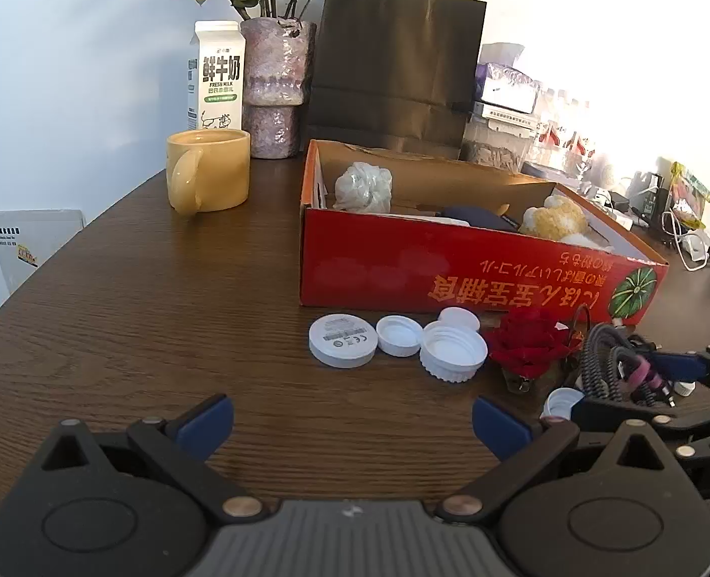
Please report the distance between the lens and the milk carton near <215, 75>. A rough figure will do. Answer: Approx. 0.46 metres
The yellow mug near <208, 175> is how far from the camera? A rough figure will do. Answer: Approx. 0.35 metres
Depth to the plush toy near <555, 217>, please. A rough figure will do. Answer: Approx. 0.33 metres
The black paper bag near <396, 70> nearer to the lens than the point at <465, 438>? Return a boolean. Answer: False
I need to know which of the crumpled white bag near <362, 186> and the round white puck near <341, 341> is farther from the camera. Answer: The crumpled white bag
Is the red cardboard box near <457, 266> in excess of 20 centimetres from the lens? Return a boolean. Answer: True
